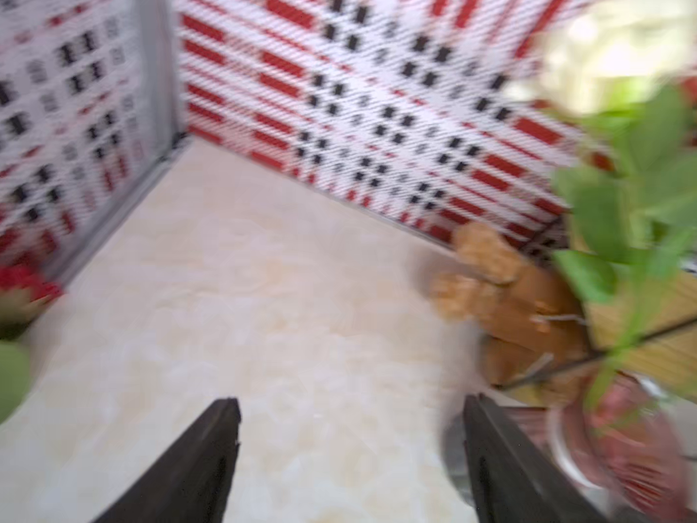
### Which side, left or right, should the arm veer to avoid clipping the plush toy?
Left.

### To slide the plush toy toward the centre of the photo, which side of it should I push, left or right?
Right.

